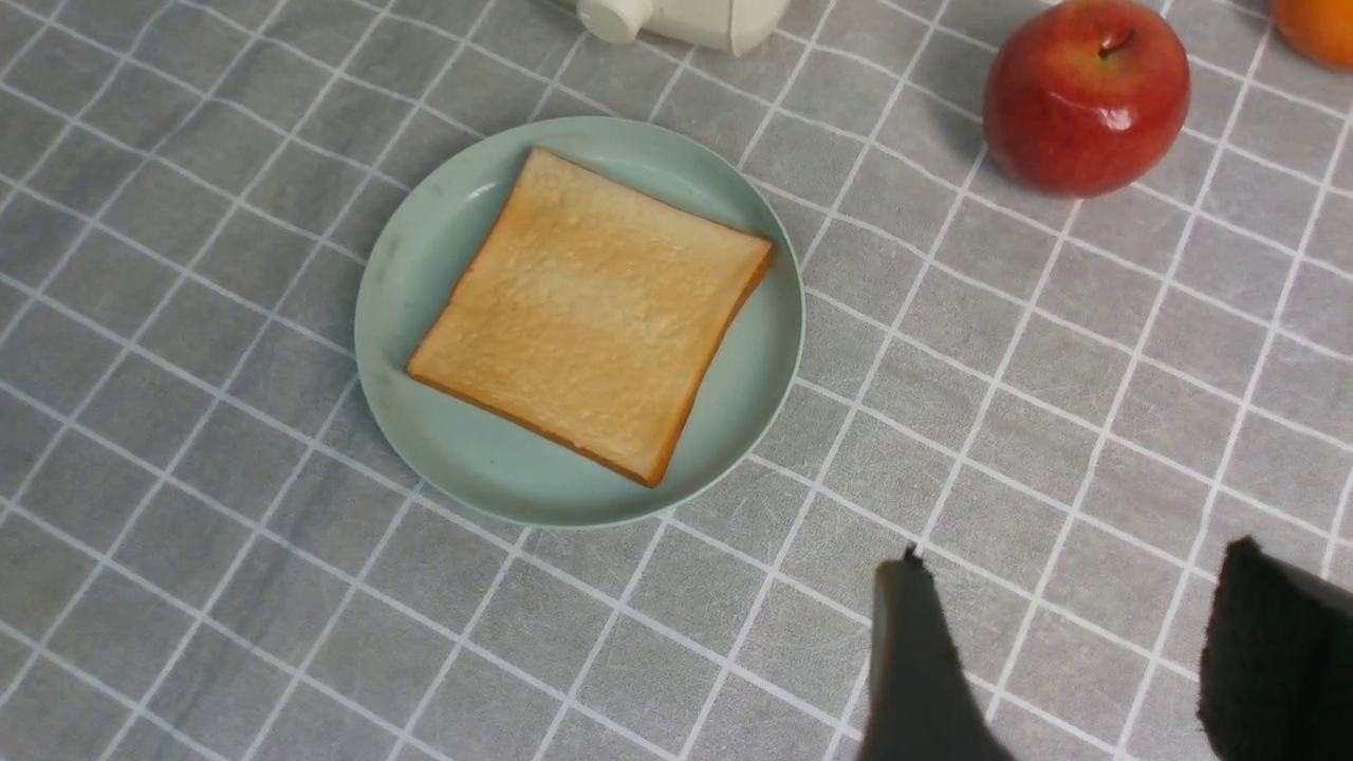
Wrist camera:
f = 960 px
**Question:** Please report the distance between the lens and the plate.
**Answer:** 15.6 inches

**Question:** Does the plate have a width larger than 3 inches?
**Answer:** yes

